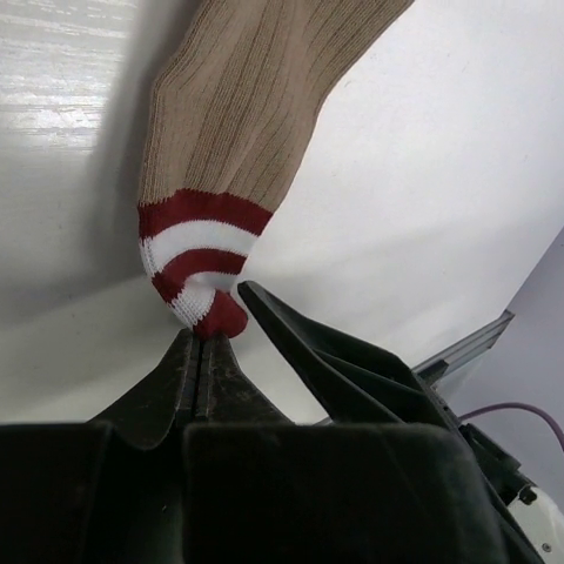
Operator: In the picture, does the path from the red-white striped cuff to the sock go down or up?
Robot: up
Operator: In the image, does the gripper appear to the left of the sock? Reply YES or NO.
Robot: YES
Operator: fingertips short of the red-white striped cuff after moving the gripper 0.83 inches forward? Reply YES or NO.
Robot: YES
